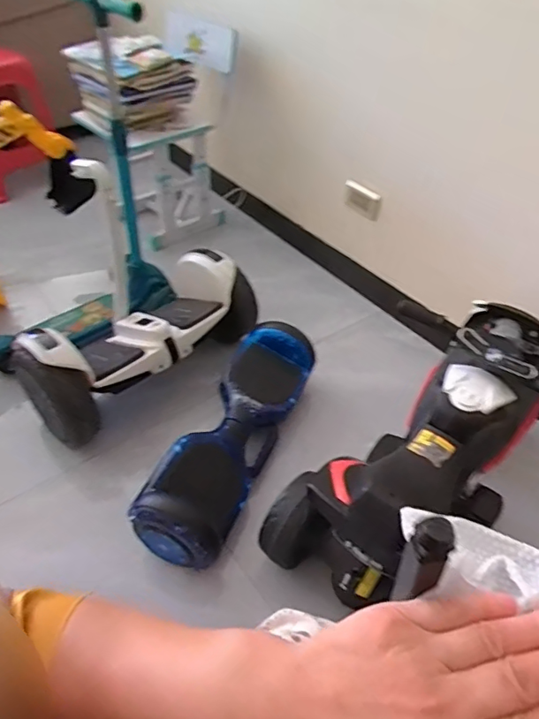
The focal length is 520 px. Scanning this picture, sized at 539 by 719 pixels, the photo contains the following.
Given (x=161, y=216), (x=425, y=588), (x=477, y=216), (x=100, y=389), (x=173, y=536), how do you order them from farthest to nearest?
(x=161, y=216) > (x=477, y=216) > (x=100, y=389) > (x=173, y=536) > (x=425, y=588)

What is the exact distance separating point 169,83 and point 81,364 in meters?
0.817

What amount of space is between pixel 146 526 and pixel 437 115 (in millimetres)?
1387

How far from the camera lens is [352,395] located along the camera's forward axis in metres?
1.472

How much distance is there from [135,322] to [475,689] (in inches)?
45.22

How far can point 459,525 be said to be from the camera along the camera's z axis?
29.8cm

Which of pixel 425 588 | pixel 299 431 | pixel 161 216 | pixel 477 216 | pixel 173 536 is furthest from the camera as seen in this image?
pixel 161 216

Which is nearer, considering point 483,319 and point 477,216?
point 483,319

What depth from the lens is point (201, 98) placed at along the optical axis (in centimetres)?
154.8

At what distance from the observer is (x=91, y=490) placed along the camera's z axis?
1.228 metres

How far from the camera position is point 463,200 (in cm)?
159.0

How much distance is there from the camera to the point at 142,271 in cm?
140.9

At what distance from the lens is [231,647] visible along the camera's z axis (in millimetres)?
245

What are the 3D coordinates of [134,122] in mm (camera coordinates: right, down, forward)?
(-353, -622, 1375)

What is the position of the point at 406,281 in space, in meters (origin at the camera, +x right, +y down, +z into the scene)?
(0.464, -0.264, 1.772)

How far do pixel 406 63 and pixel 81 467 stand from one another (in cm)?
140.6

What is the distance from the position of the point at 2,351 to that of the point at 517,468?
4.294 ft

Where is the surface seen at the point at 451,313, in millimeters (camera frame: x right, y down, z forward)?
(595, -151, 1710)

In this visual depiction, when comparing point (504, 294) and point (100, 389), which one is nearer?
point (100, 389)

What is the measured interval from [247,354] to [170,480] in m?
0.367

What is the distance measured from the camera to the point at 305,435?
138.3 centimetres

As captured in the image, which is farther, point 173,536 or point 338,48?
point 338,48

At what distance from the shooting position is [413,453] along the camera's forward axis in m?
0.845
